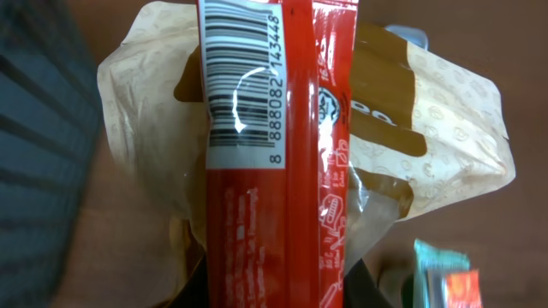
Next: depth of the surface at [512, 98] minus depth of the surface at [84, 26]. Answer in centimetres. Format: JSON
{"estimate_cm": 14.2}
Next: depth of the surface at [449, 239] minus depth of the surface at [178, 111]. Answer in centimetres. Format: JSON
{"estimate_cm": 40.6}
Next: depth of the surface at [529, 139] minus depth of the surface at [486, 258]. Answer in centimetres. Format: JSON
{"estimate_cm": 8.4}
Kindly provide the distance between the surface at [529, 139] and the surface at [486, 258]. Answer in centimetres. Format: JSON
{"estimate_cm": 27.9}
